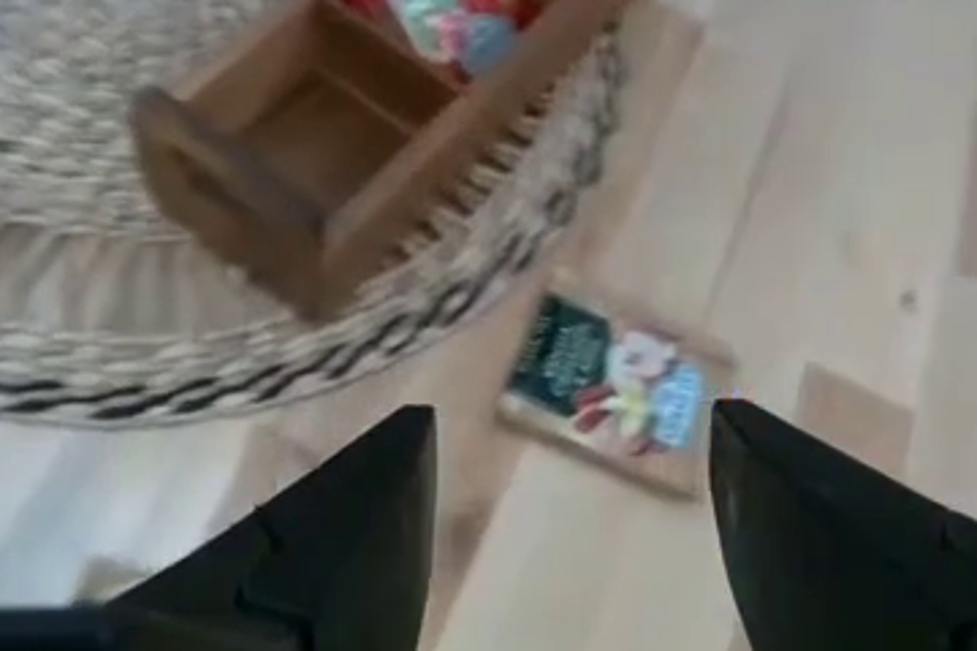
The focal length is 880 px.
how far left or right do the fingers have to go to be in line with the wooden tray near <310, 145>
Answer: left by 8.0cm
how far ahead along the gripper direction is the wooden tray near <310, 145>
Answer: 22.3cm
